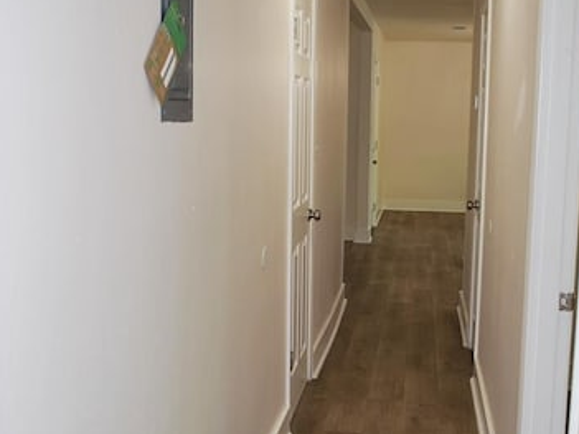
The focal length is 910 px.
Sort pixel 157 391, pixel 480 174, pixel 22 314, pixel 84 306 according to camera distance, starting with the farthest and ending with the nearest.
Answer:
pixel 480 174 → pixel 157 391 → pixel 84 306 → pixel 22 314

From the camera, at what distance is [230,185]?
2766 mm

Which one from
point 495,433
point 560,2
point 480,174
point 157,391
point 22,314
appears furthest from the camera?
point 480,174

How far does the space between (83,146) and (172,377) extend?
2.57 feet

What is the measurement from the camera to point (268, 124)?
134 inches

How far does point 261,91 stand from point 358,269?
5370 mm

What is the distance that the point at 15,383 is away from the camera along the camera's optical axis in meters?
1.35

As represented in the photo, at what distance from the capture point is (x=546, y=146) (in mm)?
2623

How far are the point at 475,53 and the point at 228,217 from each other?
13.5ft

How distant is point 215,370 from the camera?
2.62 m

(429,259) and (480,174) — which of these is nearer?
(480,174)

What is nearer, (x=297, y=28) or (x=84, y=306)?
(x=84, y=306)

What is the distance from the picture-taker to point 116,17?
1719mm

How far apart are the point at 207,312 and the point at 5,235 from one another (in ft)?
4.03

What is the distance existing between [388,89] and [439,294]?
5888 millimetres

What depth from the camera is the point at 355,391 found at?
15.9 ft

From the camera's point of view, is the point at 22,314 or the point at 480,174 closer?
the point at 22,314

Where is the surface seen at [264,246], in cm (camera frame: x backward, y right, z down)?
(-336, -9, 11)

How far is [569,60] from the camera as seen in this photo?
260 cm

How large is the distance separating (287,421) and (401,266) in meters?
4.83

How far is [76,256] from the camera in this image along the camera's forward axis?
1.57 meters

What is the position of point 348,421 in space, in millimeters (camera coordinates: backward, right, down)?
(-4362, 288, 994)

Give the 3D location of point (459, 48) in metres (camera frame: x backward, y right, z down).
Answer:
(-12.54, 2.34, -2.31)
